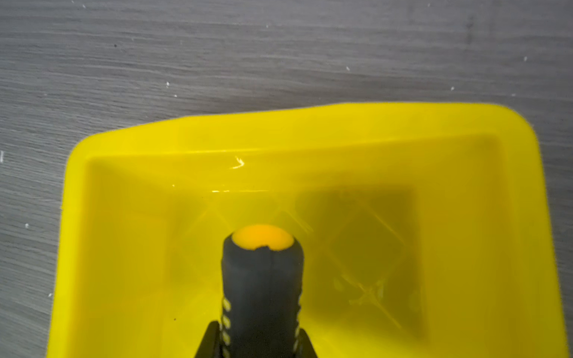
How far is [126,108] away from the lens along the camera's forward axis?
19.6cm

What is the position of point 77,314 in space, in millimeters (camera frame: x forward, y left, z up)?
(98, 88, -54)

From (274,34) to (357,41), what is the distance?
0.192ft

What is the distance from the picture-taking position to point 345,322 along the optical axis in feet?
0.471

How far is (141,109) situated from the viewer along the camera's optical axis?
19.4cm

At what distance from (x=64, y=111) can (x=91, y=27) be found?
0.242 feet

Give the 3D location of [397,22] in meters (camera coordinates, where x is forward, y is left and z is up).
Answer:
(0.174, -0.072, 0.095)

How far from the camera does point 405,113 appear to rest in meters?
0.088

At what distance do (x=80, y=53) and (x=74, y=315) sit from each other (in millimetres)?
214

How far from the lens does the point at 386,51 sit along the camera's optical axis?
17.2 cm

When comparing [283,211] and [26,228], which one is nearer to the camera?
[283,211]

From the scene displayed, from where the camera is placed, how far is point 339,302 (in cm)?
14.6

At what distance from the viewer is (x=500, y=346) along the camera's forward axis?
90 mm

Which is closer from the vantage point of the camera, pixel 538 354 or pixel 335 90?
pixel 538 354

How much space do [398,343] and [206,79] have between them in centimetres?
20.4

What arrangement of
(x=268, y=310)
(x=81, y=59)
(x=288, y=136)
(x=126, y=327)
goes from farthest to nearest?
1. (x=81, y=59)
2. (x=126, y=327)
3. (x=288, y=136)
4. (x=268, y=310)

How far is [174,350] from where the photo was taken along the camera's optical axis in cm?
15.3

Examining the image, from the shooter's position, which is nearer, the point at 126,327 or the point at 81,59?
the point at 126,327

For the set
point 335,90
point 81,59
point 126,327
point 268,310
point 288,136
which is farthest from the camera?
point 81,59

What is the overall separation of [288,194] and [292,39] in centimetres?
10.4

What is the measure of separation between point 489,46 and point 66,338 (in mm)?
260

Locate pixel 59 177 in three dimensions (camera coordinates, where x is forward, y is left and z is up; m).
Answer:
(0.194, 0.185, 0.001)

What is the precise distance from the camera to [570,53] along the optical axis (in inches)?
6.10
